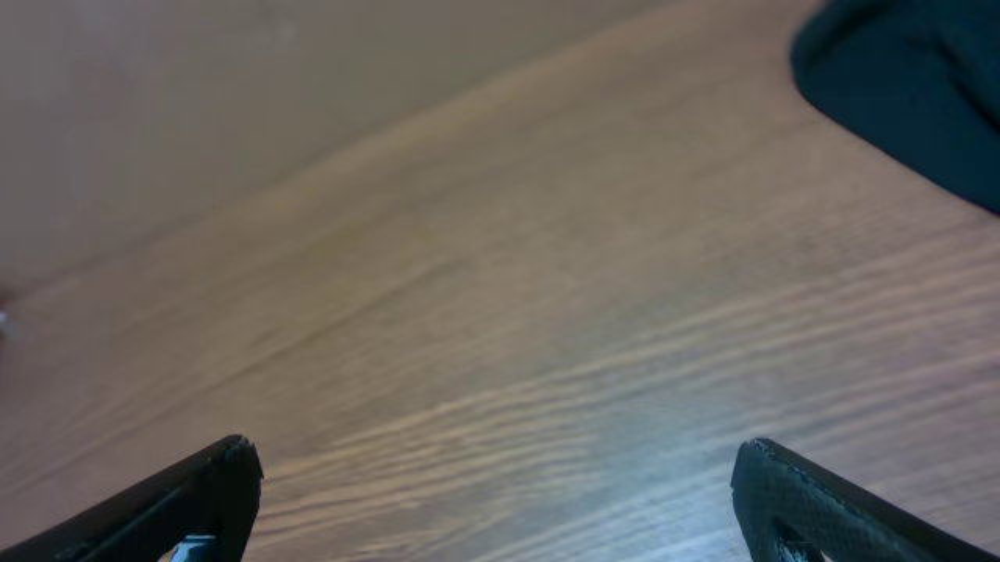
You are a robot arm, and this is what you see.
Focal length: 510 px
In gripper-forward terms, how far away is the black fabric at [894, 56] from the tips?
30 cm
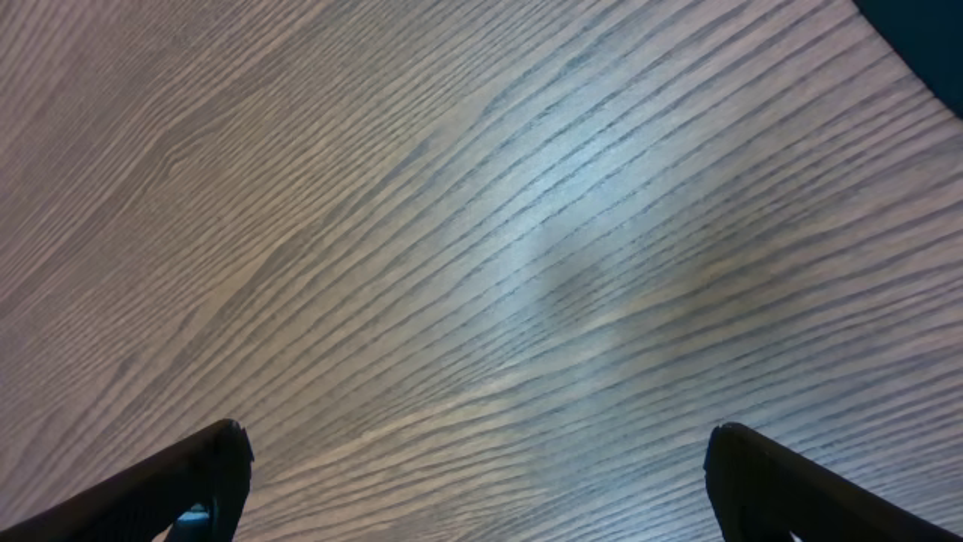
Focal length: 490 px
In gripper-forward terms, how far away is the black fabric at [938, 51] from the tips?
13 cm
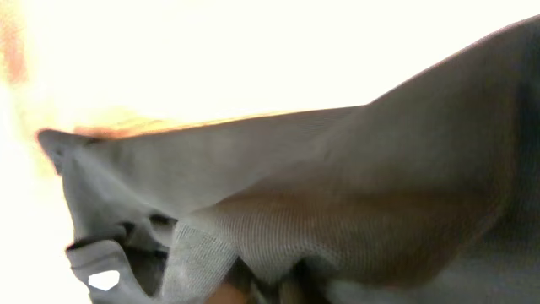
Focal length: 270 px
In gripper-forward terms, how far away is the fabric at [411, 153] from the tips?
2 cm
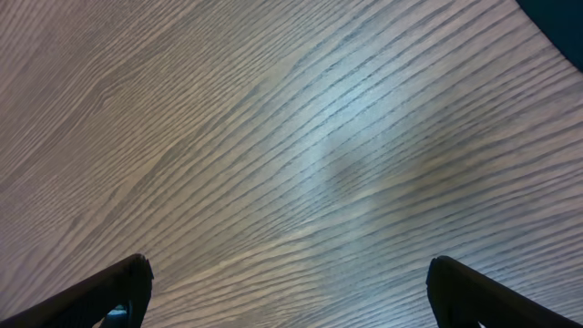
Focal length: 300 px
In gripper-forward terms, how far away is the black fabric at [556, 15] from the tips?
13 cm
